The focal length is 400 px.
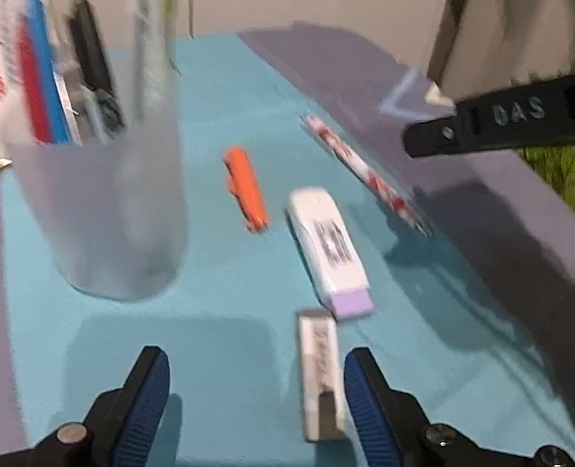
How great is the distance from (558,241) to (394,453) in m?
0.256

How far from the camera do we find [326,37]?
0.447m

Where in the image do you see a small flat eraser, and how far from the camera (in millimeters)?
(319,371), 161 millimeters

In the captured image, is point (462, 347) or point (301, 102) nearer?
point (462, 347)

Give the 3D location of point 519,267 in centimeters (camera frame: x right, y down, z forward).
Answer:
(14.9, 2.0, 22.7)

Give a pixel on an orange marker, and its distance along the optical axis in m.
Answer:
(247, 188), 0.231 m

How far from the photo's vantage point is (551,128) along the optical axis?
102 millimetres

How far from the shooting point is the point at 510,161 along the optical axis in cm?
31.0

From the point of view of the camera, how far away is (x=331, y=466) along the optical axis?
0.141 m

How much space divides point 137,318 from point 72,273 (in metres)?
0.038

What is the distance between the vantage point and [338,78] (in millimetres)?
362

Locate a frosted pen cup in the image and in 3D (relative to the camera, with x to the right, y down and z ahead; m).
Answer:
(103, 214), at (-0.068, -0.008, 0.138)

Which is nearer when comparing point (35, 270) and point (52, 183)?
point (52, 183)

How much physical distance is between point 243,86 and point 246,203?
158mm

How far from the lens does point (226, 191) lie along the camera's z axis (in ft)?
0.793

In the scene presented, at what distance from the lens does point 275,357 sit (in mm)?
173

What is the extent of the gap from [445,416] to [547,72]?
760 millimetres

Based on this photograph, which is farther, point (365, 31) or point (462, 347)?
point (365, 31)

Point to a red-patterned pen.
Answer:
(365, 175)

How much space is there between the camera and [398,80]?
0.379 metres

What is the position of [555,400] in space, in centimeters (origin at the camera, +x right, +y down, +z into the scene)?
(14.4, 8.6, 16.5)
